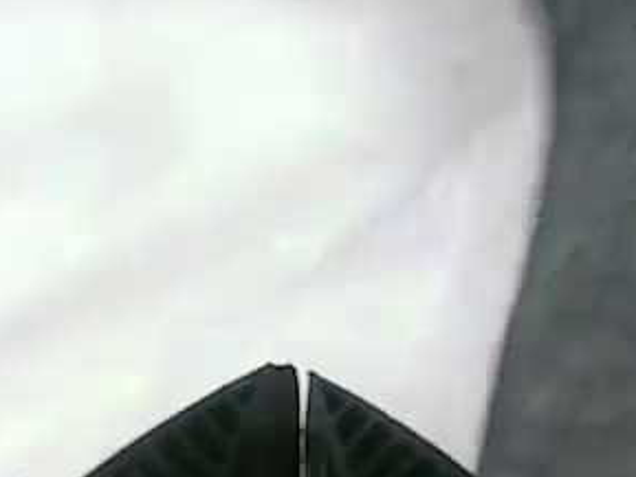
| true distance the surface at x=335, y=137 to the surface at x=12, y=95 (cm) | 6.1 |
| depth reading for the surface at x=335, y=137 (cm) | 18.7 |
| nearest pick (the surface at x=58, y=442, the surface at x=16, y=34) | surface at x=16, y=34 |
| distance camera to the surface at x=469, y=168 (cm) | 18.8 |
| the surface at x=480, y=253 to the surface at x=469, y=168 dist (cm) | 1.8 |
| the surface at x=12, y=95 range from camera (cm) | 18.9 |
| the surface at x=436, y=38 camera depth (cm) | 17.9 |
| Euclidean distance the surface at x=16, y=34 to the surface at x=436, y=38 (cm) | 7.7 |
